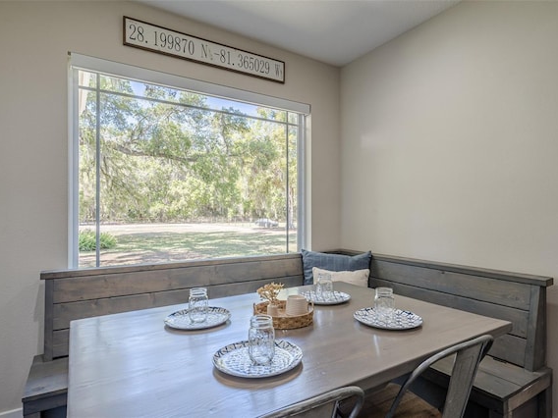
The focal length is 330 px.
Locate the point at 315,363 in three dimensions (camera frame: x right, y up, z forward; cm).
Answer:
(11, -47, 102)

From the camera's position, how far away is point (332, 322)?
4.59 feet

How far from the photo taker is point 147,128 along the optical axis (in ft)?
7.91

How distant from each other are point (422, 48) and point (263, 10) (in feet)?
3.92

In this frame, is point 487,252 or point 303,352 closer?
point 303,352

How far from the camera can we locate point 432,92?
237cm

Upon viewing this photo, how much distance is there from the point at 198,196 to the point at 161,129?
56 cm

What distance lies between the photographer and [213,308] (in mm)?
1547

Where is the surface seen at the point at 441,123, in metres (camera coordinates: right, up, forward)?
(1.15, 0.61, 2.31)

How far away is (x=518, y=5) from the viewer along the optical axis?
1902 millimetres

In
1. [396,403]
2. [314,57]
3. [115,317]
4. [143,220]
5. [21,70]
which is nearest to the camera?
[396,403]

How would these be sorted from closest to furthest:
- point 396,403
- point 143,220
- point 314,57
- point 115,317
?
point 396,403 < point 115,317 < point 143,220 < point 314,57

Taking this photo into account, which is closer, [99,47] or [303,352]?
[303,352]

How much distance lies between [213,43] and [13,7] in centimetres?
118

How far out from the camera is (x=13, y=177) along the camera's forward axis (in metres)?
1.93

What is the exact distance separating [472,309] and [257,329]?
61.5 inches

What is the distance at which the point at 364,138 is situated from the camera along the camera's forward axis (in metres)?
2.94

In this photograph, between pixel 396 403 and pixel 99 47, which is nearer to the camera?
pixel 396 403

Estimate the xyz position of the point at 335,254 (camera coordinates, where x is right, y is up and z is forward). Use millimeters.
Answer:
(501, -404, 2922)

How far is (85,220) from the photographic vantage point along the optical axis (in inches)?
85.9

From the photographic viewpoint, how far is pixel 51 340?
1885 millimetres

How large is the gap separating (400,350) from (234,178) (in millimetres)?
1975

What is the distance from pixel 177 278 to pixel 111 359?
48.1 inches
